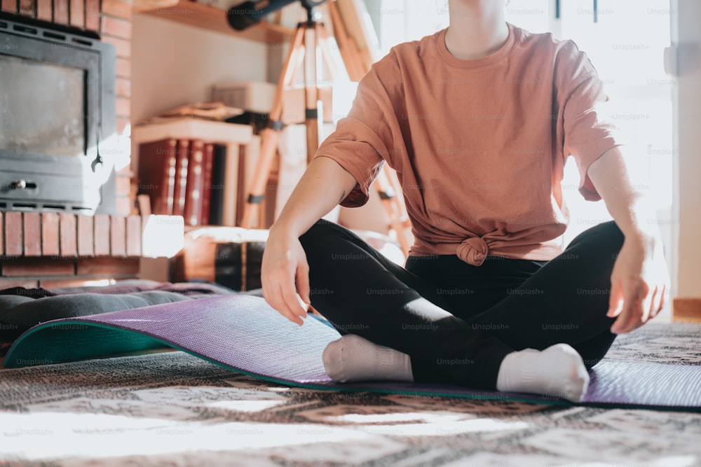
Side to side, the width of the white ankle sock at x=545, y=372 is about 8 cm.
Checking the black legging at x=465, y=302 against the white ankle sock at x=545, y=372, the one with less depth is the white ankle sock.
